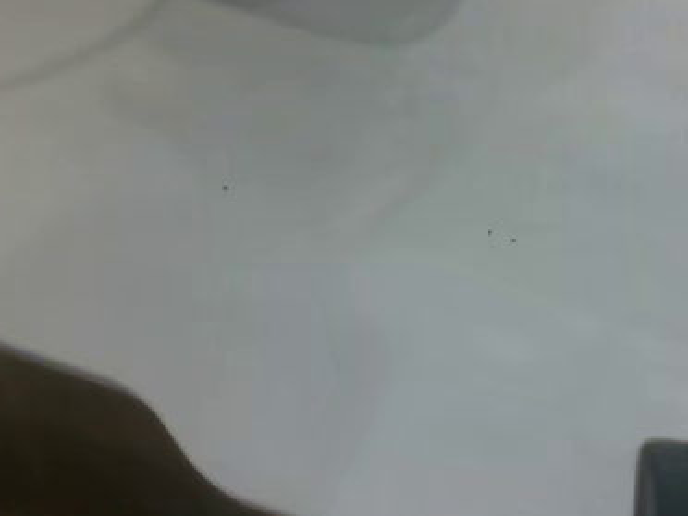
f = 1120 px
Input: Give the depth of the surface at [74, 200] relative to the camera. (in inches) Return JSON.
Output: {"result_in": 17.8}
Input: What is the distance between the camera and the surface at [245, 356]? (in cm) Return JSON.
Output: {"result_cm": 42.7}
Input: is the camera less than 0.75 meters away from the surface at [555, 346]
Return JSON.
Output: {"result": true}
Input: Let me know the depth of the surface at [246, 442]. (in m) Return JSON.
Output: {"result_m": 0.415}
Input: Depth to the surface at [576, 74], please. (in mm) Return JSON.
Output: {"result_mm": 462}
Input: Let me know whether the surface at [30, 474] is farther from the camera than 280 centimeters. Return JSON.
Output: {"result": false}
